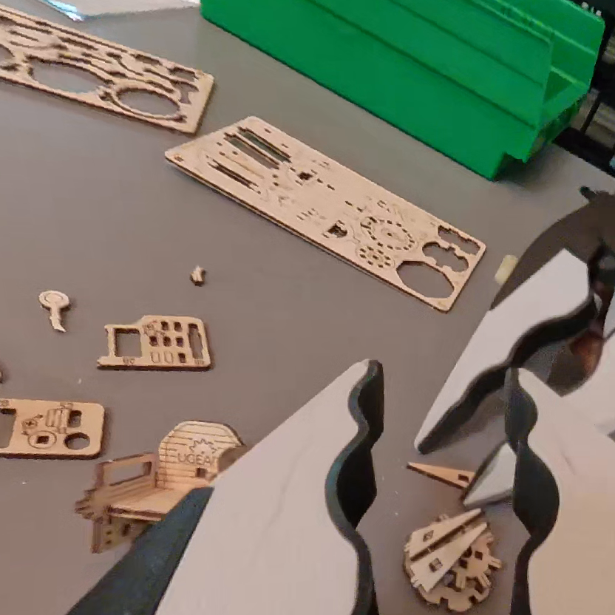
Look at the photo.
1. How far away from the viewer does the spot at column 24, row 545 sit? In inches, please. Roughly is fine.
about 7 in
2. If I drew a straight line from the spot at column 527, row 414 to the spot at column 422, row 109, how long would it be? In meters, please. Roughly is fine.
about 0.40 m
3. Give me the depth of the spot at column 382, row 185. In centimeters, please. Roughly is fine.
about 41 cm
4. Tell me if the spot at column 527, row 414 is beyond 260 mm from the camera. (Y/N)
N
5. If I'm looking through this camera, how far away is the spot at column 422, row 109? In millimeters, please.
about 475 mm
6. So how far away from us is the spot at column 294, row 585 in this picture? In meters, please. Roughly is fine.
about 0.07 m
